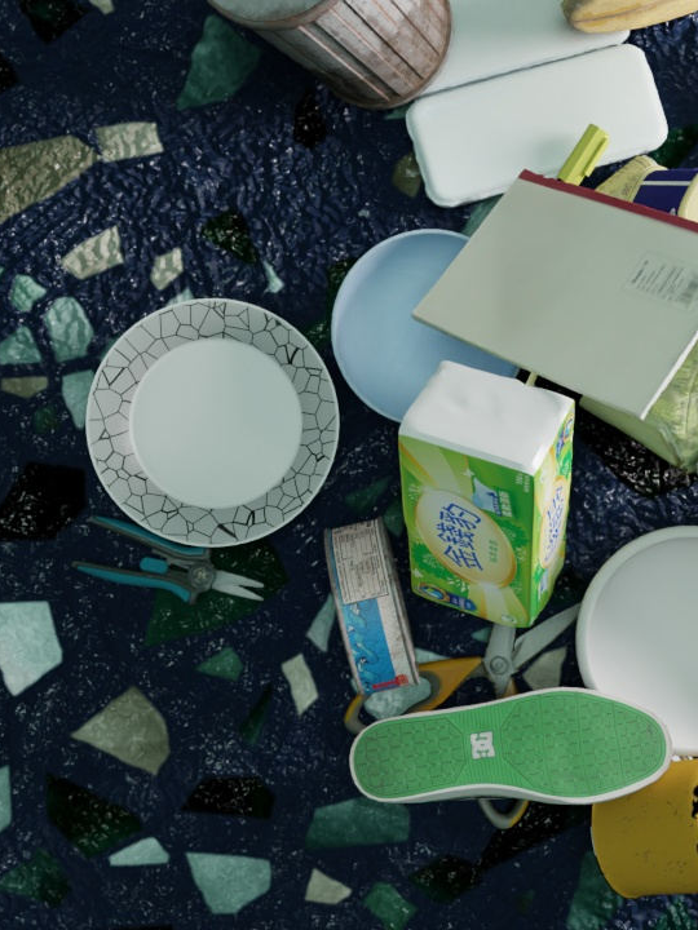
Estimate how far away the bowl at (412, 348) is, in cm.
92.9
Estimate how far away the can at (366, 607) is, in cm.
88.9
